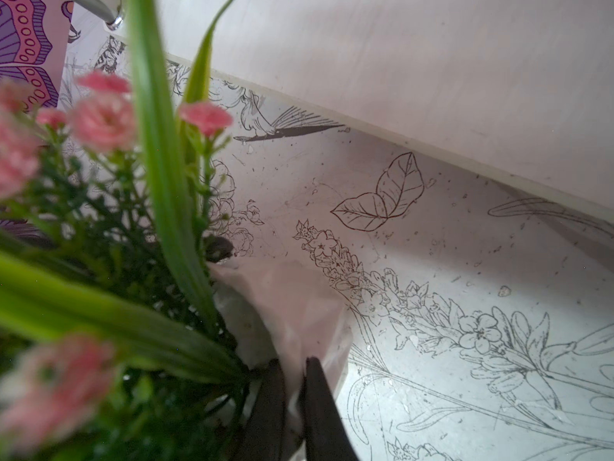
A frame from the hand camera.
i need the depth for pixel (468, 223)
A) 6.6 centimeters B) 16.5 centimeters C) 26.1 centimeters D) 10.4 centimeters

B

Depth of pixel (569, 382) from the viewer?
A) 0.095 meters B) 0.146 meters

B

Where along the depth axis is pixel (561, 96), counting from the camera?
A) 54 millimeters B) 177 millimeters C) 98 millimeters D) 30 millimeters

C

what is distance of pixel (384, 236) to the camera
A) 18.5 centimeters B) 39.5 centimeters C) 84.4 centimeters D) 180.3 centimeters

A

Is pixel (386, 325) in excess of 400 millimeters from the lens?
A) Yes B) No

B

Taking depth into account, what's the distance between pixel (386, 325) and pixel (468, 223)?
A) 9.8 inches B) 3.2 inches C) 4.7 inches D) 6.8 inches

B

